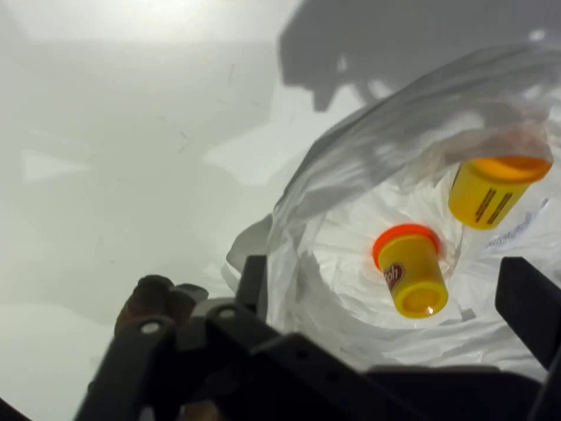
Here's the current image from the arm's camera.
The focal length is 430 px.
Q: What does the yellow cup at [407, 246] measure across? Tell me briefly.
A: About 3.9 cm across.
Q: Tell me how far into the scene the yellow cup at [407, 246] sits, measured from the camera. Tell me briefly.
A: Approximately 31.8 cm.
